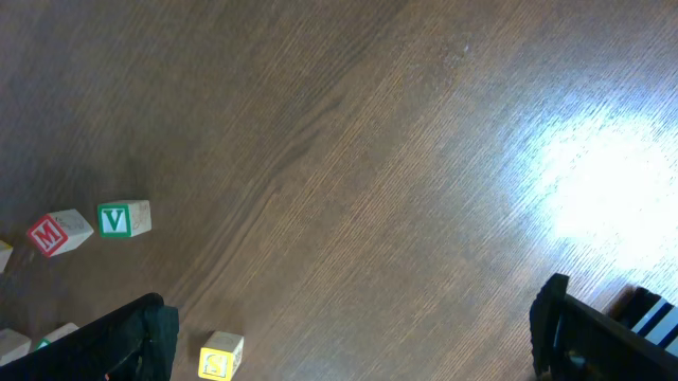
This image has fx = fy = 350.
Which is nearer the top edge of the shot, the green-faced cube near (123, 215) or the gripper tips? The green-faced cube near (123, 215) is nearer the top of the shot than the gripper tips.
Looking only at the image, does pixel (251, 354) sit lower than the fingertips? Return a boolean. True.
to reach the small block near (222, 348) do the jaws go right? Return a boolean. False
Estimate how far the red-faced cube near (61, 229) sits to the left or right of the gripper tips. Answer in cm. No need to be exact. It's 25 cm left.
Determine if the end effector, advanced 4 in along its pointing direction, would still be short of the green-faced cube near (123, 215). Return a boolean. True
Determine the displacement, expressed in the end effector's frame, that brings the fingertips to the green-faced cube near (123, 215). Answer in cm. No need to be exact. Move 19 cm left, 8 cm down and 19 cm forward.
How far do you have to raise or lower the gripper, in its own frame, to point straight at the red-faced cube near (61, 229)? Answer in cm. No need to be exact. In the gripper's own frame, the vertical correction needed to align with the red-faced cube near (61, 229) is 9 cm down.
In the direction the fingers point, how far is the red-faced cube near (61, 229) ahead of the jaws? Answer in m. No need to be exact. Approximately 0.19 m.
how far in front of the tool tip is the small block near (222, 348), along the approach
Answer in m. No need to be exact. I'd say 0.15 m.
